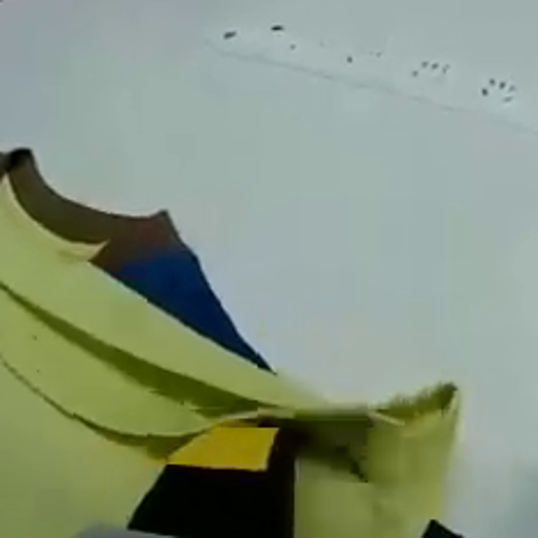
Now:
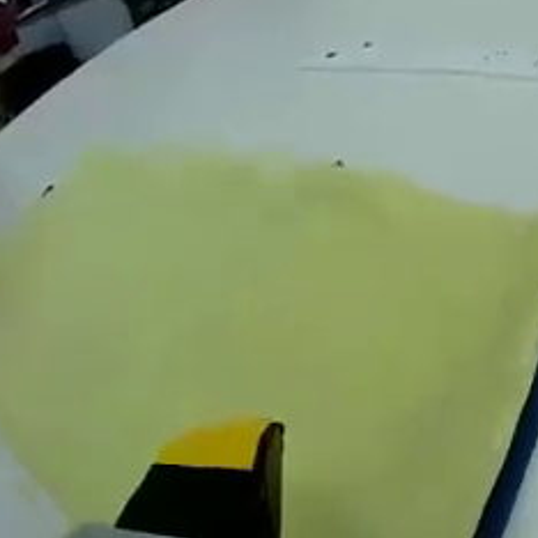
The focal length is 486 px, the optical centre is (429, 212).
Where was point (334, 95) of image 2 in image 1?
[215, 94]
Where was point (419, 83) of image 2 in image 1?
[324, 96]
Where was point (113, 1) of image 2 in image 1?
out of view
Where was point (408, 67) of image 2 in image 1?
[319, 69]
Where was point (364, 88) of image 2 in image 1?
[254, 91]
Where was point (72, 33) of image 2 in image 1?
out of view
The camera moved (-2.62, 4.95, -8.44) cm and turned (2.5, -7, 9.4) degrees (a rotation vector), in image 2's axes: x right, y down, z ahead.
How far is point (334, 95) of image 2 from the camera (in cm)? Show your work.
In image 1: (215, 94)
Lens distortion: too large to triangulate
Depth ~ 34.5 cm
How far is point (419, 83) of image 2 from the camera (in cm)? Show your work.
In image 1: (324, 96)
Lens distortion: small
Without the rotation = (324, 96) rotated by (-2.5, 7, -9.4) degrees = (370, 134)
Parallax in y = 134 - 83 = 51 px
Pixels from centre = 134 - 212 = -78 px
Depth = (focal length * move down - pixels from centre * move ahead) / parallax = (486 * 4.95 - (-78) * (-8.44)) / 51 = (2405.7 - 658.32) / 51 = 1747.38 / 51 = 34.3 cm
